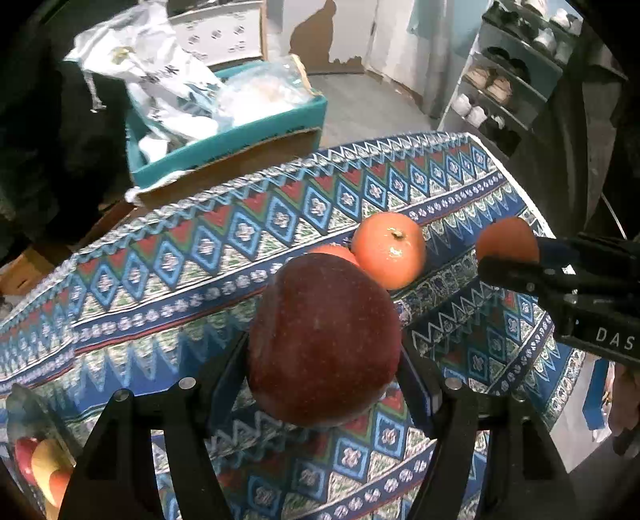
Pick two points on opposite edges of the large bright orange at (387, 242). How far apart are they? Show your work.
Physical size ≈ 6.2 cm
Opposite edges: (363, 220), (420, 274)
Size in pixels = √((420 − 363)² + (274 − 220)²) = 79 px
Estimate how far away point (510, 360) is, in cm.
18.2
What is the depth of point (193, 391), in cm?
6.6
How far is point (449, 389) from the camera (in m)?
0.068
